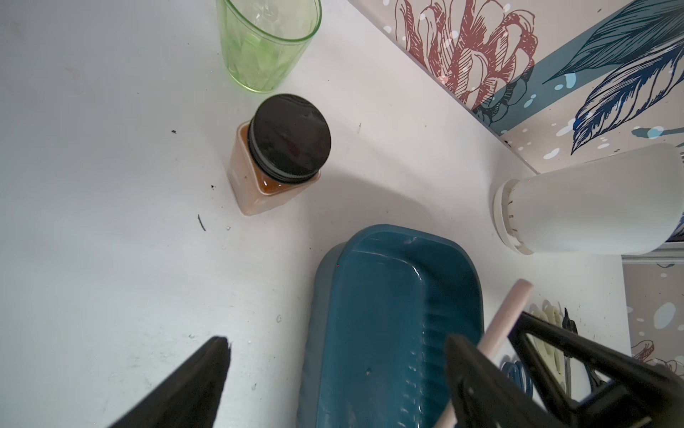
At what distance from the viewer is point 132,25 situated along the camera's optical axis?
191mm

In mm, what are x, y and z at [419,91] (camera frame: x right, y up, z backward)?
(118, 160, -348)

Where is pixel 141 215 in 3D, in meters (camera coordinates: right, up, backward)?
(-0.142, -0.005, -0.173)

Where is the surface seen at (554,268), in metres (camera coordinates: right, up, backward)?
(0.406, -0.104, -0.449)

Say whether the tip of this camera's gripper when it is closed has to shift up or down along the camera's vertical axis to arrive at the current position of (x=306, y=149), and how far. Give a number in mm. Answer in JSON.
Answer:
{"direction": "up", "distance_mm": 80}

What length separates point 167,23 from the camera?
0.203 metres

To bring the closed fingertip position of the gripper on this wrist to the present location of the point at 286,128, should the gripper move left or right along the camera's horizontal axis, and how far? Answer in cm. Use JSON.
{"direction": "left", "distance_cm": 2.6}

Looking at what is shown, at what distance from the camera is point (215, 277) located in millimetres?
189

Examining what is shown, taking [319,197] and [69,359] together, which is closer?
[69,359]

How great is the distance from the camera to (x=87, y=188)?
0.162 meters

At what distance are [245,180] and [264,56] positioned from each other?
92 millimetres

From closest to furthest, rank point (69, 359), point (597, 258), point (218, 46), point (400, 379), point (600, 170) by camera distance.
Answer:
point (69, 359), point (218, 46), point (400, 379), point (600, 170), point (597, 258)

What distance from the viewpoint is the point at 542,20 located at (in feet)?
1.042

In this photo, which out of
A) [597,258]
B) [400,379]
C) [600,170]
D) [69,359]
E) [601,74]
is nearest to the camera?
[69,359]

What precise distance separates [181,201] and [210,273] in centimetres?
5.7

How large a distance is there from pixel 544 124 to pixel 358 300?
1.564 feet

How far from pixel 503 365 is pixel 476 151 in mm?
294

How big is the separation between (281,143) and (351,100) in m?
0.192

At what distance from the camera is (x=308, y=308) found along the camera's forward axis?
218 millimetres

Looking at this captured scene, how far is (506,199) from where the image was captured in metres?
0.372

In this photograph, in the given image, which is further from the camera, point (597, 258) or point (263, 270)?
point (597, 258)

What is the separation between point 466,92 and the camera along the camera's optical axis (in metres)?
0.420

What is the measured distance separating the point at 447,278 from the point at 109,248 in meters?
0.295

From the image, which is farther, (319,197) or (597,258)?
(597,258)

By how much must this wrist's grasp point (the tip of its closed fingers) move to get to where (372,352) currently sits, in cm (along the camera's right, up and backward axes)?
(3.4, -8.0, -13.8)

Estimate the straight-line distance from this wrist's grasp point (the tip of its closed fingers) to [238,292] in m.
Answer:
0.128

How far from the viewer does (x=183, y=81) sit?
202mm
